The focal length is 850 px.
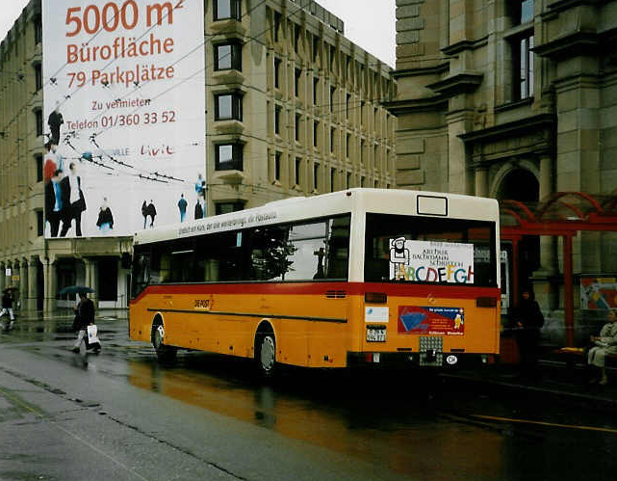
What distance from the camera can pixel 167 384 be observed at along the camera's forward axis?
548 inches

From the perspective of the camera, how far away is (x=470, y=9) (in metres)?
24.5

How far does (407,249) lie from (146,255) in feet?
30.5

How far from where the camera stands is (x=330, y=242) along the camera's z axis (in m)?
12.4

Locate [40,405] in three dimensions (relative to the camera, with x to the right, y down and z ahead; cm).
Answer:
(-352, 217, 1128)

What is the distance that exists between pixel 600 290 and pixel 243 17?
1603 inches

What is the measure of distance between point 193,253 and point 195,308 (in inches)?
45.0

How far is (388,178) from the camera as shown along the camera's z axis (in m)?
73.5

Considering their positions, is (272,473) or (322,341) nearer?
(272,473)

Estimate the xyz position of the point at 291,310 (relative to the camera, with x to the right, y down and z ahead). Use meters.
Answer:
(-0.27, 1.10, 13.38)

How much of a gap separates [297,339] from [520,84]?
13.3 m

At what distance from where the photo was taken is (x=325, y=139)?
2465 inches

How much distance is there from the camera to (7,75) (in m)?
65.1

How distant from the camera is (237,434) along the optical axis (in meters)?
9.03

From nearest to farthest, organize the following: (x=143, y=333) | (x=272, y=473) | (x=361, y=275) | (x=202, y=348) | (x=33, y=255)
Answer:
1. (x=272, y=473)
2. (x=361, y=275)
3. (x=202, y=348)
4. (x=143, y=333)
5. (x=33, y=255)

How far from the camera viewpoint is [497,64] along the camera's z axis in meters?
23.8

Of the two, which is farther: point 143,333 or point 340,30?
point 340,30

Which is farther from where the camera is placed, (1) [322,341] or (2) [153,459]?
(1) [322,341]

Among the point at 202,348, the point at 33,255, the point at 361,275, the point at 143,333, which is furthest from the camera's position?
the point at 33,255

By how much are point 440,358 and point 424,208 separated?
2.18m

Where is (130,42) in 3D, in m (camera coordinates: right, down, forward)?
(-11.41, -12.66, 55.21)

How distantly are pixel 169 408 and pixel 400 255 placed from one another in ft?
12.5

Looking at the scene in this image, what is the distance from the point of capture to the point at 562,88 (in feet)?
67.7
